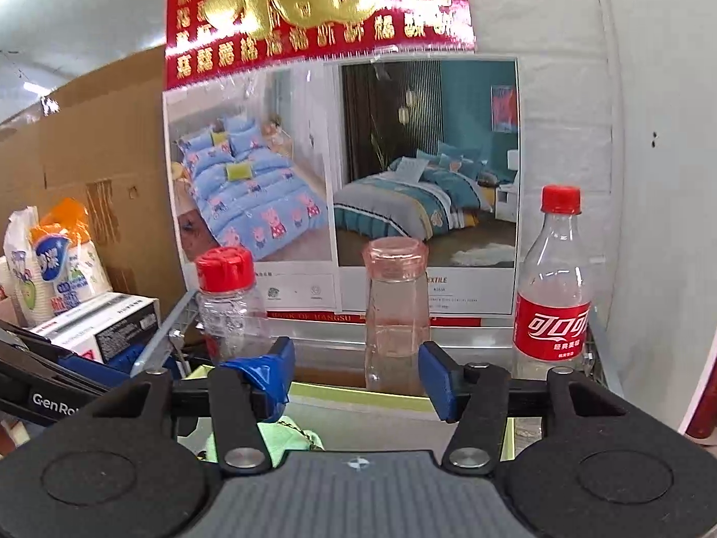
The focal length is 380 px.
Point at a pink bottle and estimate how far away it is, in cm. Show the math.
Location: (396, 314)
Edge pixels: (365, 316), (428, 315)
Apparent size = sqrt((428 - 365)**2 + (316 - 315)**2) = 63 px
Physical size ~ 5.2 cm
Distance from the camera = focal length * physical size / apparent size = 380 * 5.2 / 63 = 31.4 cm
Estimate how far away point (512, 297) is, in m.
0.397
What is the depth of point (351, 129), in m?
0.375
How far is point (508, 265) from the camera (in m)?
0.389
